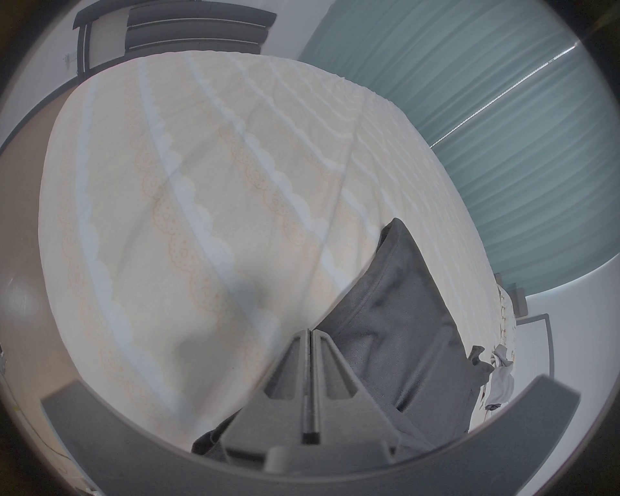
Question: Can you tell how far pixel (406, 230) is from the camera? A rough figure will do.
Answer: It's 20 cm away.

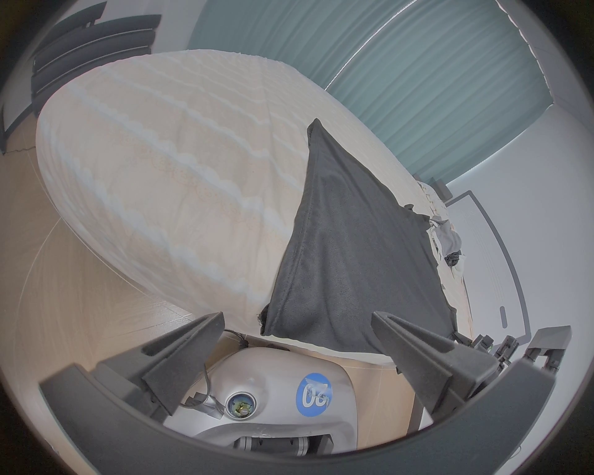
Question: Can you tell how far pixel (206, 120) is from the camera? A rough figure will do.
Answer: It's 17 cm away.

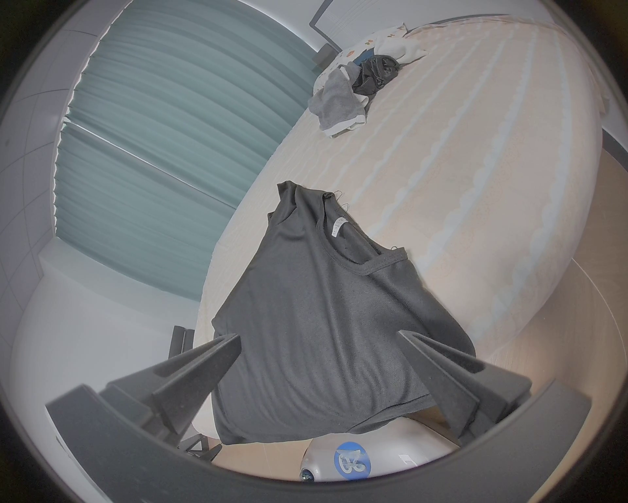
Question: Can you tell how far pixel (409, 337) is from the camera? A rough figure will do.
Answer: It's 8 cm away.

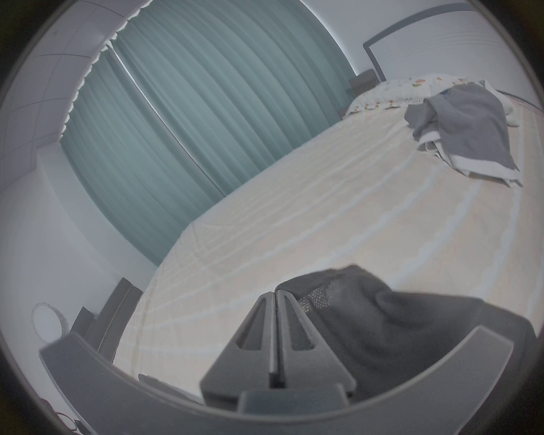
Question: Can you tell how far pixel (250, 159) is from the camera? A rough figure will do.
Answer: It's 127 cm away.

